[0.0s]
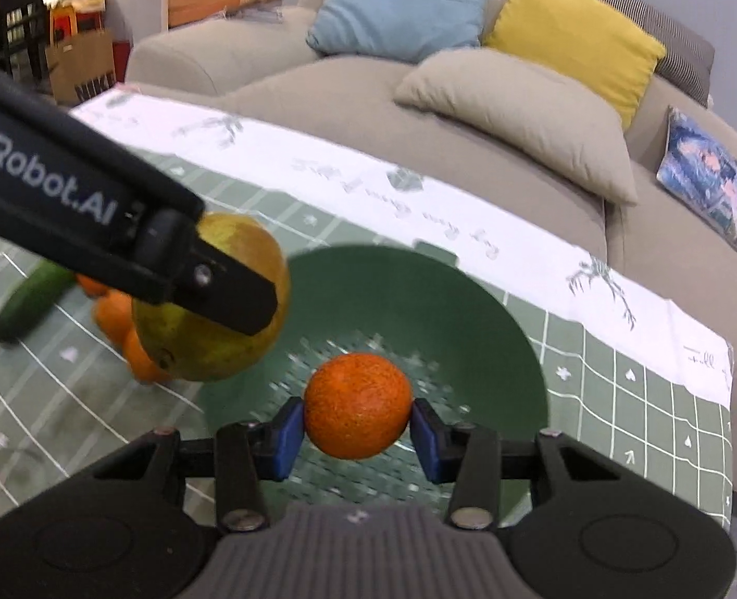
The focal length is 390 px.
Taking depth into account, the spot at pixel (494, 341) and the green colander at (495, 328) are 0.3 inches apart.
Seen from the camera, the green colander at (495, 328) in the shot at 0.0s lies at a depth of 9.8 inches.
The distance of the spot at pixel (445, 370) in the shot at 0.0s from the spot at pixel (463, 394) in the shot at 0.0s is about 0.9 inches.
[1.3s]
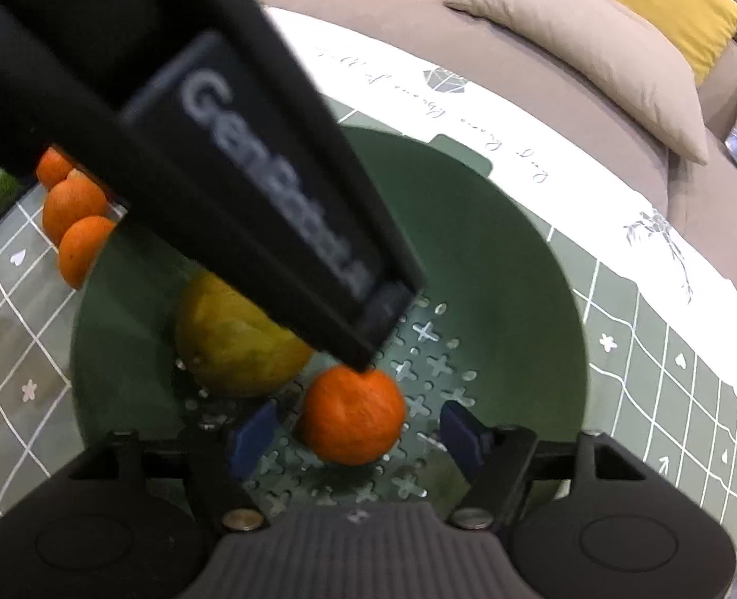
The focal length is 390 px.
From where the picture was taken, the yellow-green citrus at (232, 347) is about 5.6 inches away.
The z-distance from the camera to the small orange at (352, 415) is 5.3 inches.
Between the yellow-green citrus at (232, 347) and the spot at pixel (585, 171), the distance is 14.4 inches.
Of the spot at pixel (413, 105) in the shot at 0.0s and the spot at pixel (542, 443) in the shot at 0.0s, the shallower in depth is the spot at pixel (542, 443) in the shot at 0.0s.
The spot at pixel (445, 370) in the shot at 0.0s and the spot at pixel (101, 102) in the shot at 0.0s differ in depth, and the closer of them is the spot at pixel (445, 370) in the shot at 0.0s.
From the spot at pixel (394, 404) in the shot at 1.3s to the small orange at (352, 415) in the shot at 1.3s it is 0.6 inches.
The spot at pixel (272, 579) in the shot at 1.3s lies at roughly 1.6 inches from the camera.
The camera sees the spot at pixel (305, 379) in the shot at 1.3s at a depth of 7.7 inches.
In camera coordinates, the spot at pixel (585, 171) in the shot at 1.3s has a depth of 13.2 inches.
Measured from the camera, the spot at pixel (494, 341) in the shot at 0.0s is 9.9 inches away.
